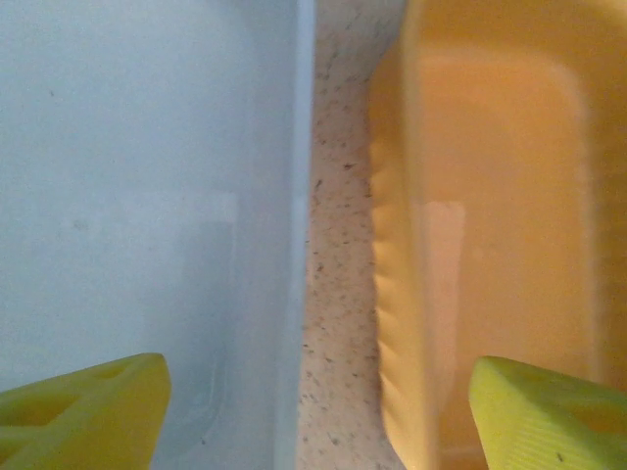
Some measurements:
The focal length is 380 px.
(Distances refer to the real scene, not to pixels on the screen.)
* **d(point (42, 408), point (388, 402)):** 14 cm
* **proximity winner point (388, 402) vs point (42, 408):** Point (42, 408)
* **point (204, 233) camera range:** 17 cm
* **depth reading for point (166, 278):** 17 cm
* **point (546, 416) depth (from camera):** 6 cm
